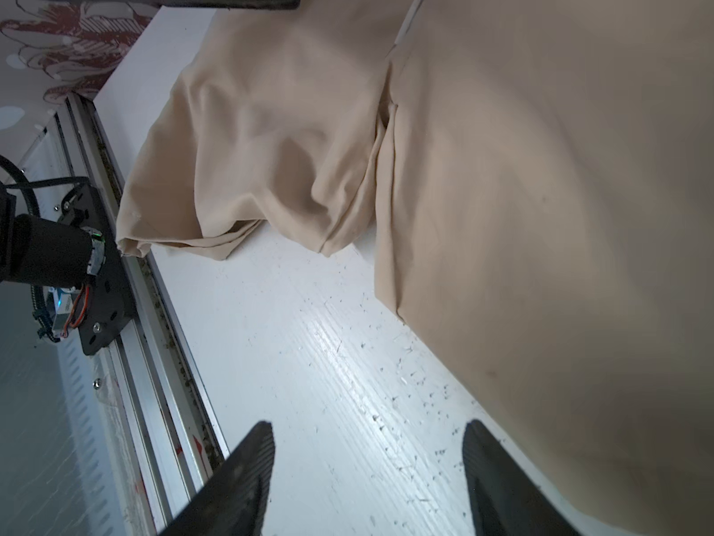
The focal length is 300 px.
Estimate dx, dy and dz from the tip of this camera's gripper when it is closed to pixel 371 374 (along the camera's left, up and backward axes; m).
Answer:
(-0.007, -0.017, -0.106)

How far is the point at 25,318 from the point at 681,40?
0.67 meters

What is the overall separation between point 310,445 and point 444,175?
0.626 feet

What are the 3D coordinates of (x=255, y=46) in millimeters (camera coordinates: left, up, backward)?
(97, 202, -294)

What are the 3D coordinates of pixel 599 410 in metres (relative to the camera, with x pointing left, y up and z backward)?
(-0.120, -0.066, -0.143)

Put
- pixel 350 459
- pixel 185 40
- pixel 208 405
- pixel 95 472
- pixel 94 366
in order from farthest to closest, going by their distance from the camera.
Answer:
pixel 185 40, pixel 94 366, pixel 95 472, pixel 208 405, pixel 350 459

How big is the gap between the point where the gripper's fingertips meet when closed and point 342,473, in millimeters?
127

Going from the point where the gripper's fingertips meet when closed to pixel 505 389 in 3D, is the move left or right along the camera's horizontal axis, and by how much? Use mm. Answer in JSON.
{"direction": "right", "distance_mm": 73}

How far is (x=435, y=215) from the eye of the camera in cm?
18.5

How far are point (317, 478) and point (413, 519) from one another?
65 millimetres

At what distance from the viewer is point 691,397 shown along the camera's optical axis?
0.13m

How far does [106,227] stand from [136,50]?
0.822 ft

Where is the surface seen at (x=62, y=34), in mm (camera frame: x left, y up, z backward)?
(423, 315, -447)

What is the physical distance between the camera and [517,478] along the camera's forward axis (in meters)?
0.07

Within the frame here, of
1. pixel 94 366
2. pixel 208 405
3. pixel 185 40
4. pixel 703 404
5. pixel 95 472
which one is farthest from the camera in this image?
pixel 185 40

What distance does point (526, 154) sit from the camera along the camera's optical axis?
16.9cm

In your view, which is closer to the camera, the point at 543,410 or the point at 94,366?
the point at 543,410

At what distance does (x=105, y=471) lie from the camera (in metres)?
0.29

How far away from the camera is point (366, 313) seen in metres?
0.21

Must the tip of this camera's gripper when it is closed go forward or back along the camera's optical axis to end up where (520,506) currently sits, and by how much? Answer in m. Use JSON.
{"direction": "back", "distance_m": 0.034}

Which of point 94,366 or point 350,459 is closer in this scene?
point 350,459

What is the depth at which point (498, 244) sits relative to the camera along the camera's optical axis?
169mm

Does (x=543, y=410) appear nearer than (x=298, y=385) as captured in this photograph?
Yes

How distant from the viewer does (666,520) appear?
0.12m

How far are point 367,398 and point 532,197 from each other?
153 mm

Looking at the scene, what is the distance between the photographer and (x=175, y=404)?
0.27 m

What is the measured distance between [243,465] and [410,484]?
5.54 inches
